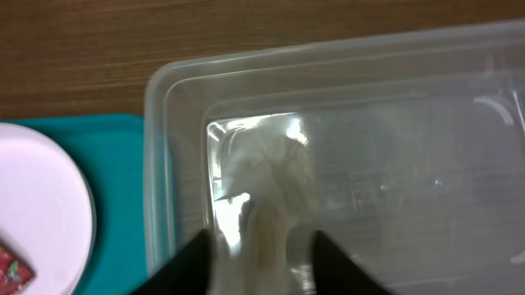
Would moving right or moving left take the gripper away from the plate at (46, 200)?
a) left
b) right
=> b) right
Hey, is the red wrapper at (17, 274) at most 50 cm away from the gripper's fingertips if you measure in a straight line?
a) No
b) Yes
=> b) Yes
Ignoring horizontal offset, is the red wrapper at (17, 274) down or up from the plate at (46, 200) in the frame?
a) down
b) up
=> a) down
